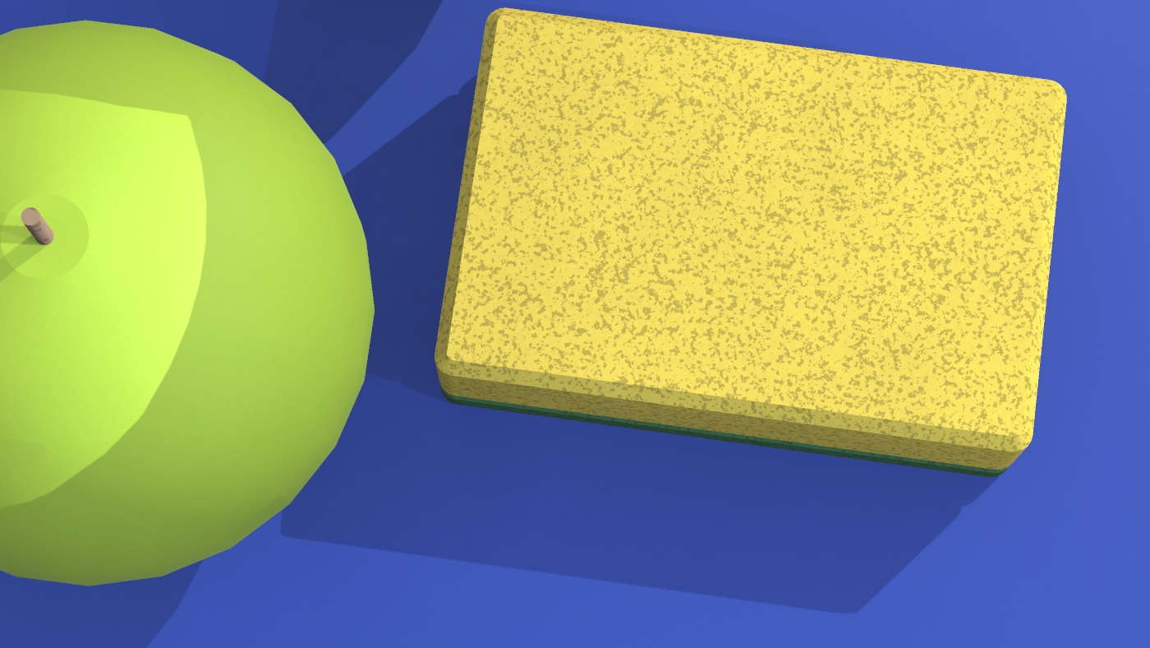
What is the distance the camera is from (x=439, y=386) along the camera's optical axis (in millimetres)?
443

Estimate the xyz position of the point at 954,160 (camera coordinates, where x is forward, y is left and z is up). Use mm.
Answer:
(425, -60, 26)

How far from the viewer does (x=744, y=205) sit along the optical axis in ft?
1.39

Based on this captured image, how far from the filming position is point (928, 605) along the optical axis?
0.43m

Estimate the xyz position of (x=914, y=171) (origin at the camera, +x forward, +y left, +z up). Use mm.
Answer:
(425, -53, 24)

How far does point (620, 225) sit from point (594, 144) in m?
0.01

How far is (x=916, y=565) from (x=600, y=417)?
56 mm

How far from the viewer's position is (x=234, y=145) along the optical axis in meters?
0.38

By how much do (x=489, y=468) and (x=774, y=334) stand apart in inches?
2.13

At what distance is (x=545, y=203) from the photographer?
0.42 meters

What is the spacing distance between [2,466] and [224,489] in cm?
3.1

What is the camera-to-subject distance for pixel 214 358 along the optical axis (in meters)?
0.37

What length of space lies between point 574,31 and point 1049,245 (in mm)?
82

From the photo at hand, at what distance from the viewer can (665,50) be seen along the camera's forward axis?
42.9cm

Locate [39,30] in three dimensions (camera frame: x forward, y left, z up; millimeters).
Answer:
(397, 79, 43)

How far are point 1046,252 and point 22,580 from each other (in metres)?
0.17

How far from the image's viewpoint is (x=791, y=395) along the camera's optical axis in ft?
1.37

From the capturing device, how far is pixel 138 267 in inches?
14.54
